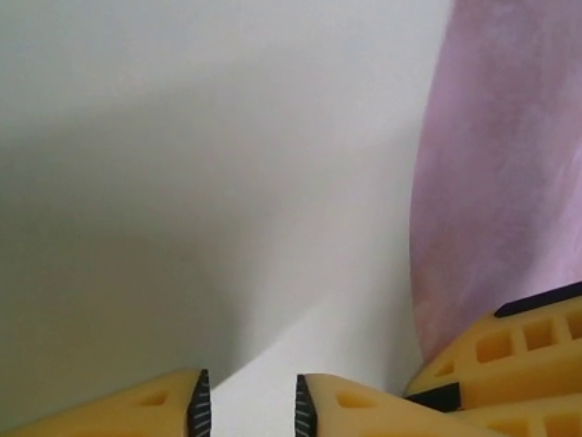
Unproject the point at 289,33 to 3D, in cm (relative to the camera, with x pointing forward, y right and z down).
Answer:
(10.4, 0.0, -3.6)

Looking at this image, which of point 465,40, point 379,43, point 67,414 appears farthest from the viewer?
point 465,40

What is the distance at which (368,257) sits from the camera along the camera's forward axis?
0.435ft

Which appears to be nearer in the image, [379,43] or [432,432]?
[432,432]

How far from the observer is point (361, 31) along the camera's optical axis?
0.119 m

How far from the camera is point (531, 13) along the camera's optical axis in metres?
0.175

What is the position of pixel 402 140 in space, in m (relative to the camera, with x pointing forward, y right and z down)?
(0.136, 0.027, -0.019)

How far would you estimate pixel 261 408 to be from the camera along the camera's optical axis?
11.3 cm

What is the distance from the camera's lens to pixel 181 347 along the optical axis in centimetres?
9.7

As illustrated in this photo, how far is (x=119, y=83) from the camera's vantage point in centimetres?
8.1

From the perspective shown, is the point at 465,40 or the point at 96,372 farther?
the point at 465,40

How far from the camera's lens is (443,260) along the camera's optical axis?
15.8 cm

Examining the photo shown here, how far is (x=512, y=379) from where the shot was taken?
0.140 meters

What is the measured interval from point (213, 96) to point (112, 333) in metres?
0.044

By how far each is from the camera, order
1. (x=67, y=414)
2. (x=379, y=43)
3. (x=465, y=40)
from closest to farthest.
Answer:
(x=67, y=414) → (x=379, y=43) → (x=465, y=40)

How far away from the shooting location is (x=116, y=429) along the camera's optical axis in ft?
0.230

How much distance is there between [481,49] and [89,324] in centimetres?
13.0

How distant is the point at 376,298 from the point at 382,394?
0.056 m

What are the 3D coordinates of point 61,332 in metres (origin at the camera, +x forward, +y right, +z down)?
(0.081, -0.035, 0.017)

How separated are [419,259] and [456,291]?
0.025 meters

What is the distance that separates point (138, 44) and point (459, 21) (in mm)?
97

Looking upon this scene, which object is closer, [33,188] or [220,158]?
[33,188]

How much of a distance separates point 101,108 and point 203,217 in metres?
0.027
